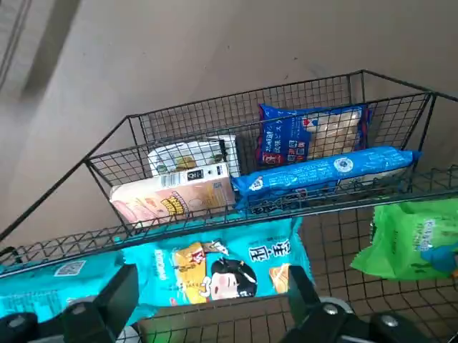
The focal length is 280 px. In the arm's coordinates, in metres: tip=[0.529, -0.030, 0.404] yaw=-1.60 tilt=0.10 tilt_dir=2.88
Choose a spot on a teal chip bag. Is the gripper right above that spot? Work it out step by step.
Teal chip bag: at (242, 261)
Going straight down, the gripper lands at: (216, 260)
Gap right in the image ≈ 0.016 m
Gap up in the image ≈ -0.001 m
Image right, in the arm's axes = (cos(yaw), sin(yaw)) = (cos(-1.60), sin(-1.60)) = (-0.029, -1.000)
Image up, in the arm's axes = (-sin(yaw), cos(yaw)) = (1.000, -0.029)
Move = gap right × image right + gap up × image up = 0.016 × (-0.029, -1.000) + (-0.001) × (1.000, -0.029) = (-0.001, -0.016) m
New position = tip + move = (0.529, -0.030) + (-0.001, -0.016) = (0.528, -0.046) m
Length of the move = √((-0.001)² + (-0.016)²) = 0.016 m
Lined up (within 0.02 m)? 0.016 < 0.02, so yes
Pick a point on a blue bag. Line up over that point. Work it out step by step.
Blue bag: at (296, 138)
Going straight down, the gripper lands at: (216, 260)
Gap right in the image ≈ 0.114 m
Gap up in the image ≈ 0.041 m
Image right, in the arm's axes = (cos(yaw), sin(yaw)) = (cos(-1.60), sin(-1.60)) = (-0.029, -1.000)
Image up, in the arm's axes = (-sin(yaw), cos(yaw)) = (1.000, -0.029)
Move = gap right × image right + gap up × image up = 0.114 × (-0.029, -1.000) + 0.041 × (1.000, -0.029) = (0.038, -0.115) m
New position = tip + move = (0.529, -0.030) + (0.038, -0.115) = (0.567, -0.145) m
Length of the move = √(0.038² + (-0.115)²) = 0.121 m
Already lined up (within 0.02 m)? 0.121 ≥ 0.02, so no
